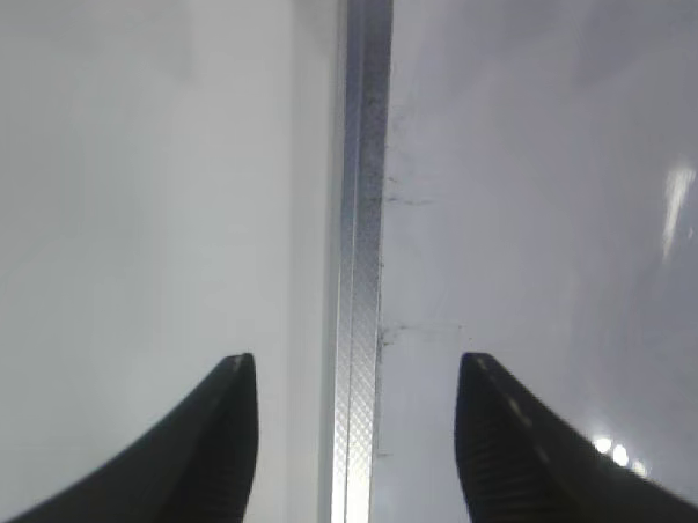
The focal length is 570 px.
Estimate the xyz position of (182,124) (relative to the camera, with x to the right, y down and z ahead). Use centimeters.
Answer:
(-5.8, -4.7, 19.6)

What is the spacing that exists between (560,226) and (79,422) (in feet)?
0.649

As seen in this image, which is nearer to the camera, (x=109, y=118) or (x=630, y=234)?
(x=109, y=118)

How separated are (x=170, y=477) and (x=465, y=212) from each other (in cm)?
16.7

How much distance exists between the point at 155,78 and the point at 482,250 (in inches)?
5.31

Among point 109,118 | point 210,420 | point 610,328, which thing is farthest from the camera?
point 610,328

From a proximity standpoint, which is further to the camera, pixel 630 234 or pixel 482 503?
pixel 630 234

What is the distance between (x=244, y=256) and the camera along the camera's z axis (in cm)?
21.0

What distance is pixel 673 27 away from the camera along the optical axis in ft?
0.719

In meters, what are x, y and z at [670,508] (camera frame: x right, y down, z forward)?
(0.037, 0.029, 0.068)

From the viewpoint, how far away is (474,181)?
0.217m

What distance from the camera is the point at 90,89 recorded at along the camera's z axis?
0.188 m

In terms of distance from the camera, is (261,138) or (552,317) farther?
(552,317)

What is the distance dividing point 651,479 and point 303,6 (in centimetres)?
25.4

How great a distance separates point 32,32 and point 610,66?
0.669 ft

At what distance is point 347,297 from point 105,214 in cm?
9.1

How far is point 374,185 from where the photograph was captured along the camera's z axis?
21.1cm

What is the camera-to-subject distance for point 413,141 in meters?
0.209

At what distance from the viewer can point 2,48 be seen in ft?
0.590

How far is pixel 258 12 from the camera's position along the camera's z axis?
0.193 metres

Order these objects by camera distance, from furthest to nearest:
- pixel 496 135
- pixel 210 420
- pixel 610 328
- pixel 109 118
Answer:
pixel 610 328 > pixel 496 135 > pixel 109 118 > pixel 210 420

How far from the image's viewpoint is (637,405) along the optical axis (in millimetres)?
256

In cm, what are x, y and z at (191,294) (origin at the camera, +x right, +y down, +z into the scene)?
(-5.8, 1.2, 20.9)
